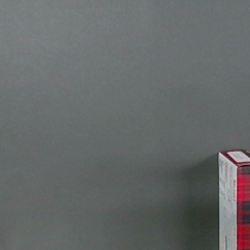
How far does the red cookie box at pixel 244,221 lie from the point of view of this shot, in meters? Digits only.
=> 0.482
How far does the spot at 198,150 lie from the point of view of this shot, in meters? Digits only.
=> 0.562
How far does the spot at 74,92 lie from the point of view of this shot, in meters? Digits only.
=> 0.547
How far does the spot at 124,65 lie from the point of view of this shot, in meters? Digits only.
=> 0.544
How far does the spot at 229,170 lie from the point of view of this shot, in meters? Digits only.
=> 0.507
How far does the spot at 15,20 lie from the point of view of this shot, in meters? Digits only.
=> 0.532
